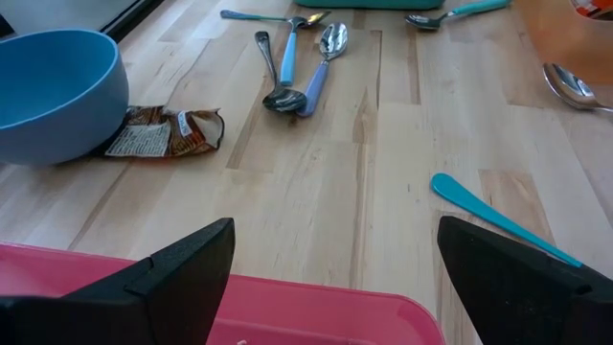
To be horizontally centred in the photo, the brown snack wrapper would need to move right.
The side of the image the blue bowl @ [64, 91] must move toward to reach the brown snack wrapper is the right.
